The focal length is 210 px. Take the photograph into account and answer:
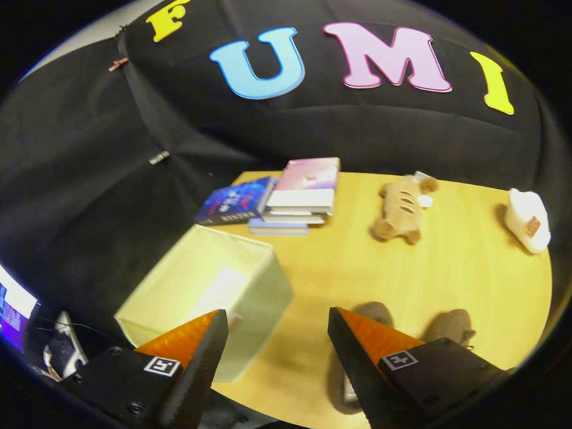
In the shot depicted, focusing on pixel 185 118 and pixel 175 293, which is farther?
pixel 185 118

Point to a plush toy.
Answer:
[402, 208]

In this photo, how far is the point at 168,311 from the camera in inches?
14.33

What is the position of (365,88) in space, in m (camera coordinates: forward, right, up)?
(0.531, 0.257, 0.464)

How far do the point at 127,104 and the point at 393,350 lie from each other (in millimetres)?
1359

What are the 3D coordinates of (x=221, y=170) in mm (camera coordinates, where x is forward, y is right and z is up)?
(1041, -328, 264)

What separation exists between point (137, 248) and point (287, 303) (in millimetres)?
868

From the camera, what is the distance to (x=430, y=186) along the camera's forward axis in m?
0.480

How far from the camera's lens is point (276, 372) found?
0.272 meters

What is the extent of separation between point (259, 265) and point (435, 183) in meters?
0.510

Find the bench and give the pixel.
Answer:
(467, 270)

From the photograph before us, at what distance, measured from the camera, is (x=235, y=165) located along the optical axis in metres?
0.990

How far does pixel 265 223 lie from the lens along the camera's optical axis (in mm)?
561

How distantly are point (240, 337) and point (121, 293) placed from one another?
2.966 ft

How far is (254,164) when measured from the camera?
3.113 ft

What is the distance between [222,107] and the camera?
0.762 m

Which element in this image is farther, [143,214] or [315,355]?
[143,214]

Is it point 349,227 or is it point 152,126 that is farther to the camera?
point 152,126

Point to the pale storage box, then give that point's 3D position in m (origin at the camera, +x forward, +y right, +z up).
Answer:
[210,289], at (0.459, -0.180, -0.206)

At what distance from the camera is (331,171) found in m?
0.585
